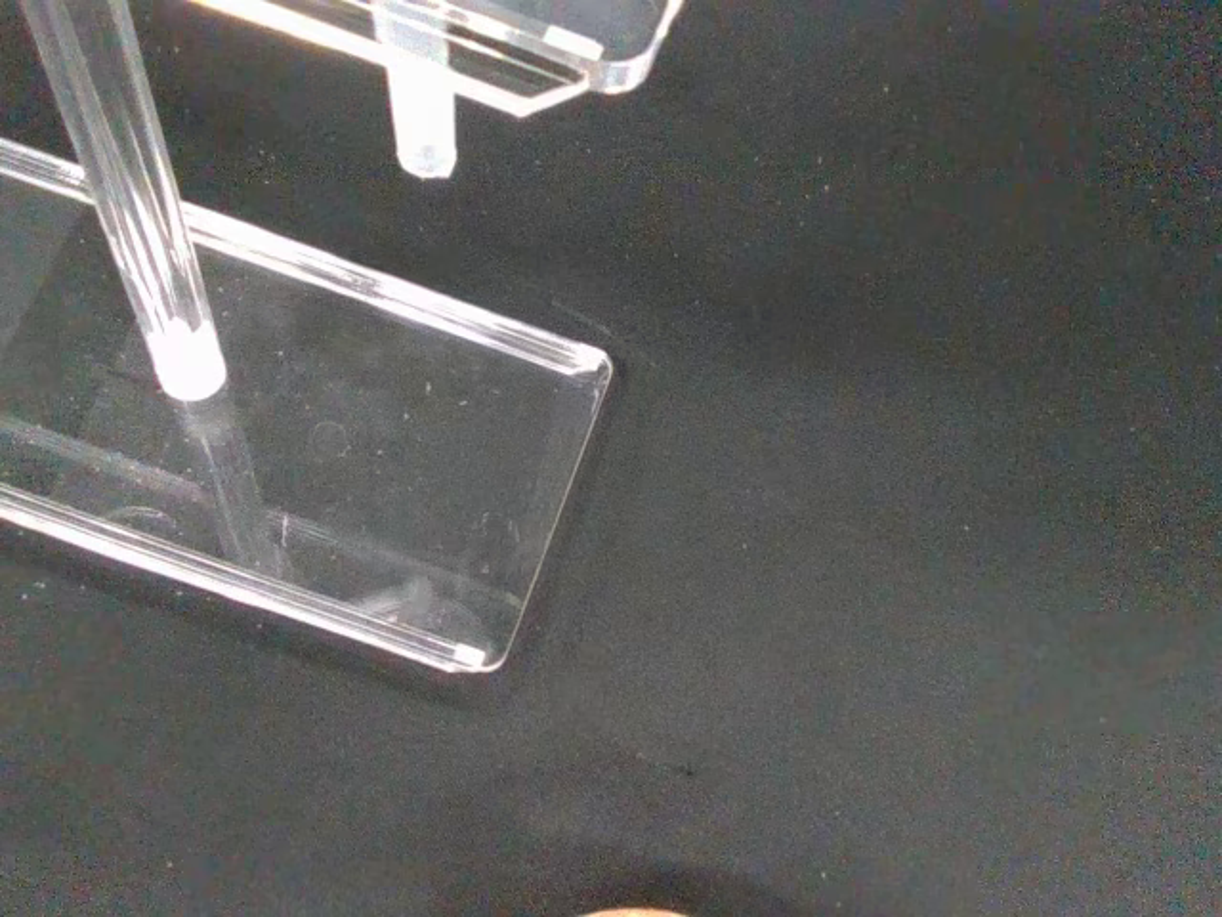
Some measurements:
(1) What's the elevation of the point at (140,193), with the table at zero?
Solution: 8.1 cm
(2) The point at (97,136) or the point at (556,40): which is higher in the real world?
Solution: the point at (556,40)
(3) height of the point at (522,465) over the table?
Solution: 0.0 cm
